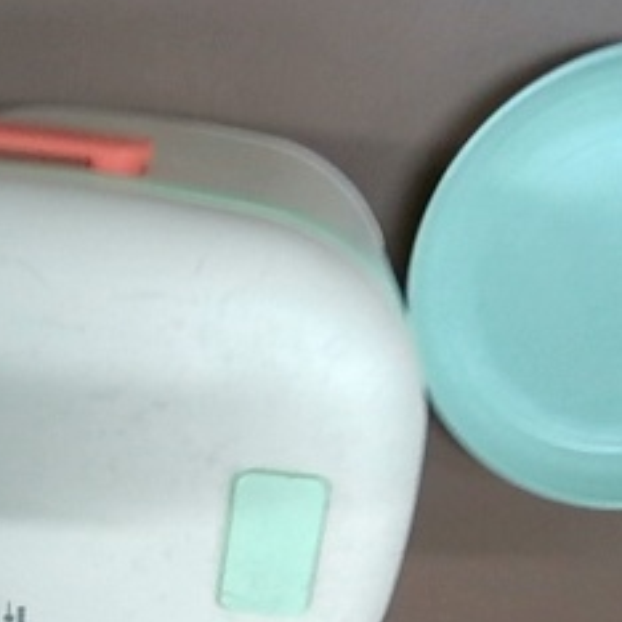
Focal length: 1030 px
Determine the physical width of the button @ (275, 540).
2.5 centimetres
